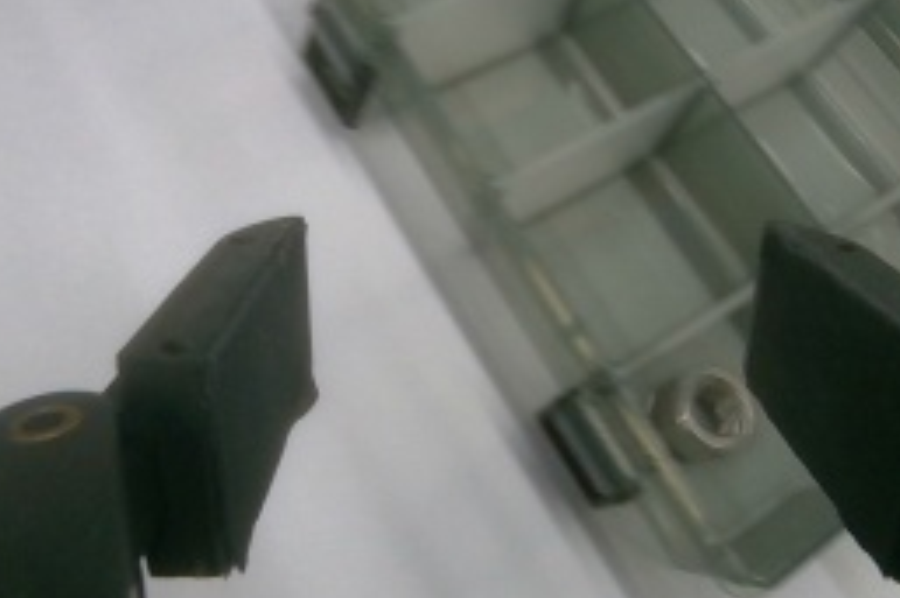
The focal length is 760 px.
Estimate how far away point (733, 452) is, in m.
0.19
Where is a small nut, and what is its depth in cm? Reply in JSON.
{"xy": [702, 403], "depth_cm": 19.2}
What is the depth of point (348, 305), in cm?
19.7
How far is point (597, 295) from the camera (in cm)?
20.6
